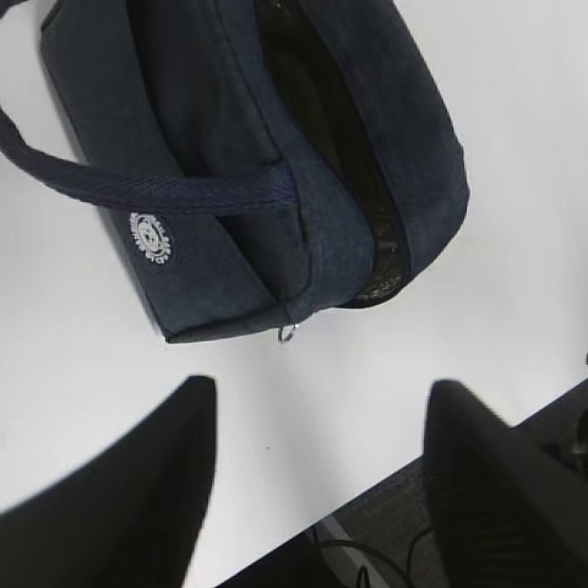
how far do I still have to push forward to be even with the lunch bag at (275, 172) Approximately 14.0cm.
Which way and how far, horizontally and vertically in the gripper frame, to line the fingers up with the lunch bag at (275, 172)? It's 1.9cm to the left and 2.4cm up.
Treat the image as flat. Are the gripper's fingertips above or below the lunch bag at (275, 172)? The gripper's fingertips appear below the lunch bag at (275, 172) in the image.
